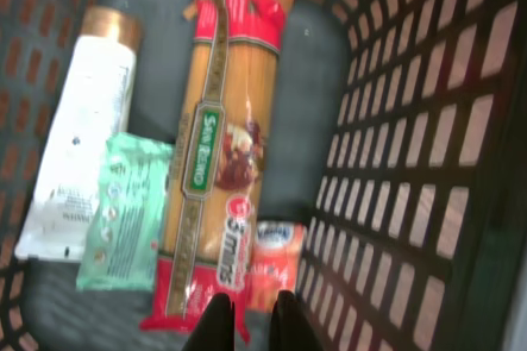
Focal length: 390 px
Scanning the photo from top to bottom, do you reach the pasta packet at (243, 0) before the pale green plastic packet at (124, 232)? yes
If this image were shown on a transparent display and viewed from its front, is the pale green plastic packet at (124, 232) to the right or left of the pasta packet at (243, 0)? left
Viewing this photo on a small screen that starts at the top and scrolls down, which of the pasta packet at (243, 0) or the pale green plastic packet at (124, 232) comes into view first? the pasta packet
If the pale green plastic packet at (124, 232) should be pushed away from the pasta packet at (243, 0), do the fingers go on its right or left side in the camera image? right
